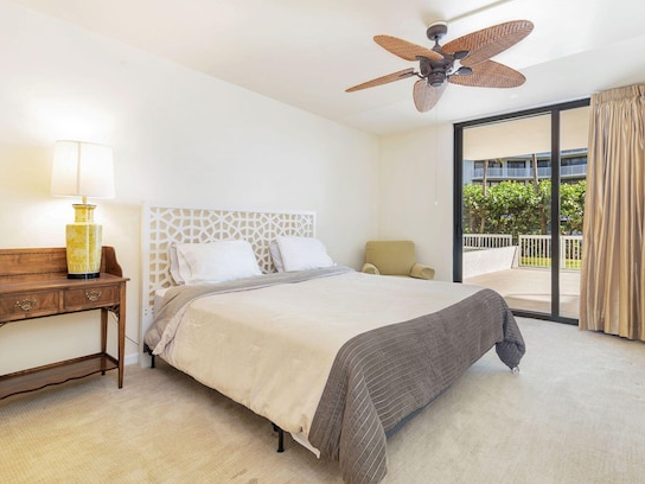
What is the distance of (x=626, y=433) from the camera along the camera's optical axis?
70.1 inches

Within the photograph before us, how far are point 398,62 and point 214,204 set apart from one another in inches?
81.5

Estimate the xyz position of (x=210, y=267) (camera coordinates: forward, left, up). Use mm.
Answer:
(2726, 883, -202)

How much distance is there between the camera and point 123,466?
1566mm

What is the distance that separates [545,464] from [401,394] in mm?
763

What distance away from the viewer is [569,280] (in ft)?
12.9

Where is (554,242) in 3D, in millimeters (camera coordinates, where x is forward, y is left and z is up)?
(3825, -2617, -7)

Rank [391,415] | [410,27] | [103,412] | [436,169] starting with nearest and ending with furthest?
[391,415]
[103,412]
[410,27]
[436,169]

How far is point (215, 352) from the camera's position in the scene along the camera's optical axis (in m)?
1.95

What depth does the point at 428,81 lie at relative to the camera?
224cm

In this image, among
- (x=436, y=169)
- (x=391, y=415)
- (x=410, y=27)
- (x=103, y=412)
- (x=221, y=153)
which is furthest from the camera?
(x=436, y=169)

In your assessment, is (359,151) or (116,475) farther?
(359,151)

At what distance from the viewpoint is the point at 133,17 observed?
234 cm

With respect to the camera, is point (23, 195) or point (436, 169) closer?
point (23, 195)

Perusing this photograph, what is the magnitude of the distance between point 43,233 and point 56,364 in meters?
0.88

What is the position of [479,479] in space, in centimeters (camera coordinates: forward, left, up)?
(146, -67, -102)

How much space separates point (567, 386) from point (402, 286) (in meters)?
1.28

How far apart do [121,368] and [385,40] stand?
2612 millimetres

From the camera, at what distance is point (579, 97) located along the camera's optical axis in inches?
142

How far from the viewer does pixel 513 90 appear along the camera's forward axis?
343 cm

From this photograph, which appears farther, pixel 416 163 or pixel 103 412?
pixel 416 163

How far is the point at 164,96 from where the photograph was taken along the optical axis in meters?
2.93

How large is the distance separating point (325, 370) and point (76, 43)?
9.30 feet
